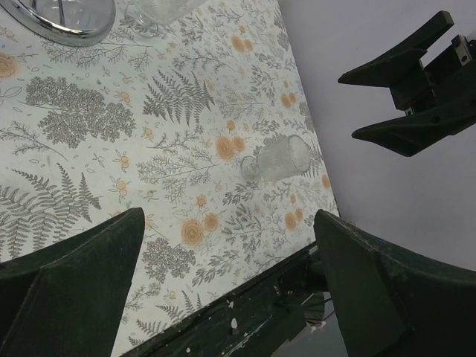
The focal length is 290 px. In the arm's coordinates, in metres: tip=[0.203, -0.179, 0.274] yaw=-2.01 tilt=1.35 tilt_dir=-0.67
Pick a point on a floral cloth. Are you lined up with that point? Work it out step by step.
Floral cloth: pixel (131, 120)
Where the gripper would land if it went straight down: (65, 257)
Gap right in the picture ≈ 0.045 m
Gap up in the picture ≈ 0.193 m
Picture right, in the arm's axes = (cos(yaw), sin(yaw)) = (cos(-2.01), sin(-2.01)) = (-0.425, -0.905)
Picture up, in the arm's axes = (-sin(yaw), cos(yaw)) = (0.905, -0.425)
Move = gap right × picture right + gap up × picture up = 0.045 × (-0.425, -0.905) + 0.193 × (0.905, -0.425) = (0.156, -0.123) m
Target = tip + move = (0.203, -0.179) + (0.156, -0.123) = (0.359, -0.302) m
Distance to move = √(0.156² + (-0.123)²) = 0.199 m
Lined up (within 0.02 m)? 0.199 ≥ 0.02, so no
